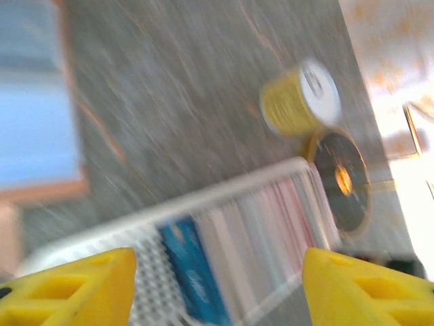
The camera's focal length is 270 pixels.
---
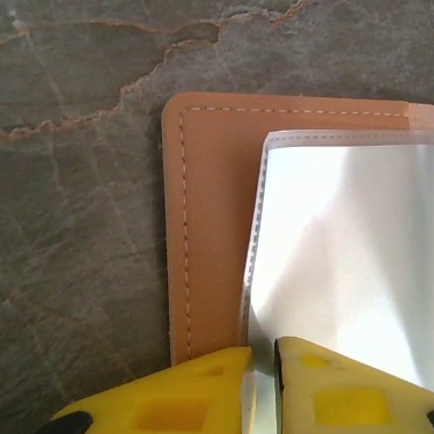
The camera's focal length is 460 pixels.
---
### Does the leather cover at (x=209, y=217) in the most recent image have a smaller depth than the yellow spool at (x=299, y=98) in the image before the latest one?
yes

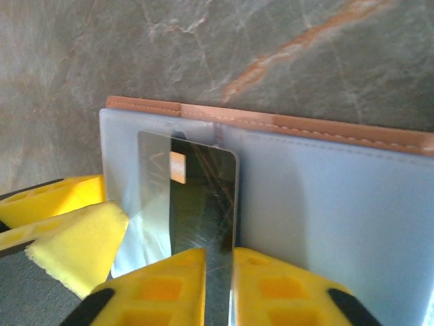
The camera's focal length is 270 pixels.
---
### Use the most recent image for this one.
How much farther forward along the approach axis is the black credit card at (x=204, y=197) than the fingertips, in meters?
roughly 0.01 metres

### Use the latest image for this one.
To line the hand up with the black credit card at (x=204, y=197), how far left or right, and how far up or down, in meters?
left 0.01 metres and up 0.02 metres

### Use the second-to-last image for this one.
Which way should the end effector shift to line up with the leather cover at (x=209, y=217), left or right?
left

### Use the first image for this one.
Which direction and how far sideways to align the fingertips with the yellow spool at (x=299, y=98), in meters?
right 0.08 metres

